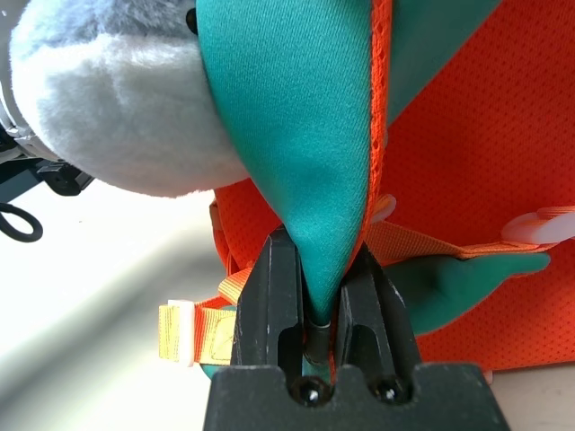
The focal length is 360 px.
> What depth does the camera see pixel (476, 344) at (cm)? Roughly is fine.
16 cm
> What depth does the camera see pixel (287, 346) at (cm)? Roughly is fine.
8 cm
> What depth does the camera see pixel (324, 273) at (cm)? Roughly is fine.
9 cm
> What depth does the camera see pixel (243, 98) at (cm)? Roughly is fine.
9 cm
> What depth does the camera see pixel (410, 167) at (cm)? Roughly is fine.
17 cm
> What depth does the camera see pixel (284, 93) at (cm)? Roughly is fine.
8 cm
